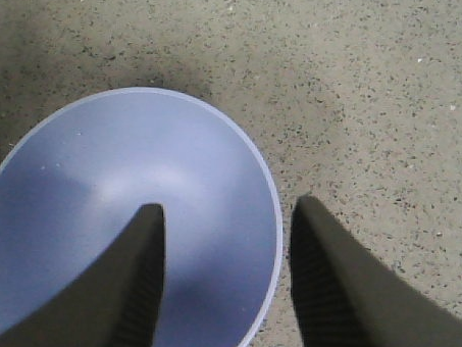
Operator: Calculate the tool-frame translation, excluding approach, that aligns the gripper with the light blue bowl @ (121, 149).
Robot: 6.5 cm to the left; 6.3 cm down.
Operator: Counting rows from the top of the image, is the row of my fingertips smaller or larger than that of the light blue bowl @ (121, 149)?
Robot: Larger.
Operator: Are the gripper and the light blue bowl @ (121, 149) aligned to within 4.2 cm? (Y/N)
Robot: N.
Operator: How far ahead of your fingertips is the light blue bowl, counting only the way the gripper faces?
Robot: ~17.6 cm.
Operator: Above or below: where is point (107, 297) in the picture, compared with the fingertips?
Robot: Below.
